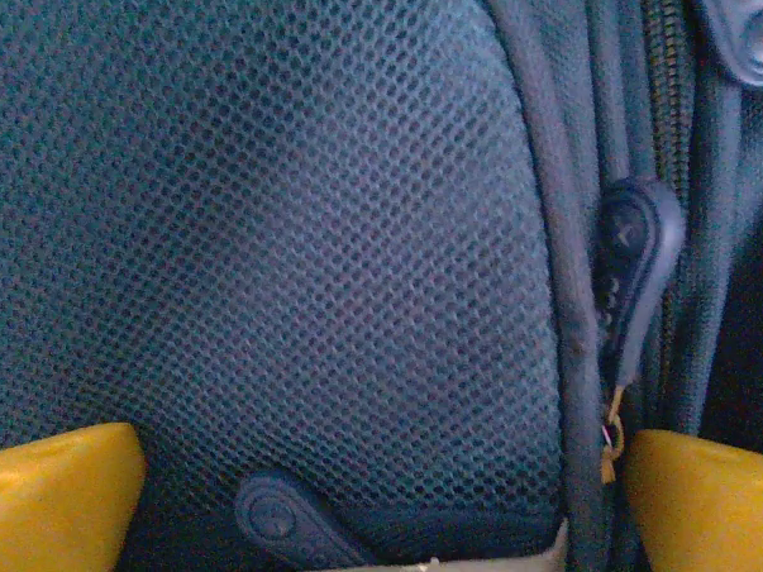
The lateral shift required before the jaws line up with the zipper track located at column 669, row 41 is 5.0 cm to the right.
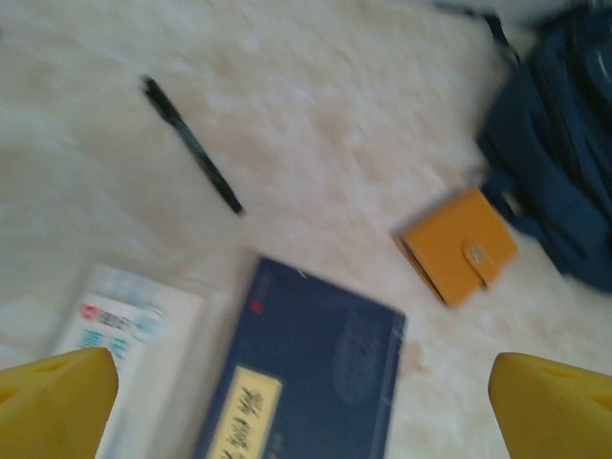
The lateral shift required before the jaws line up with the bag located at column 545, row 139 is 23.4 cm to the right.
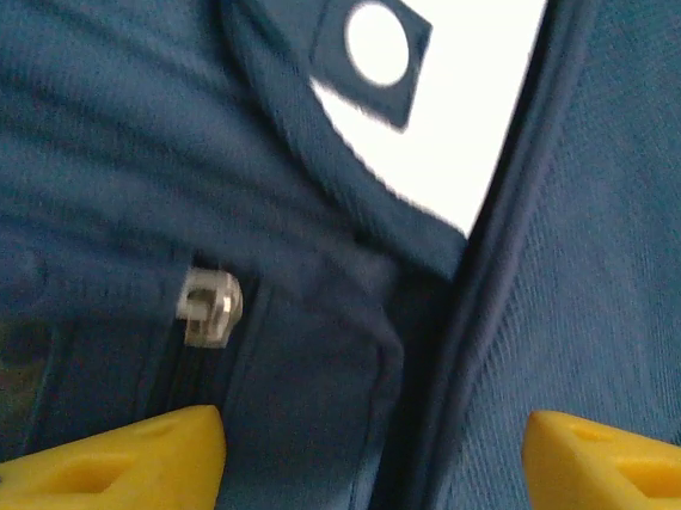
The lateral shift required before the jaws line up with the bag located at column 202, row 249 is 3.2 cm to the left.
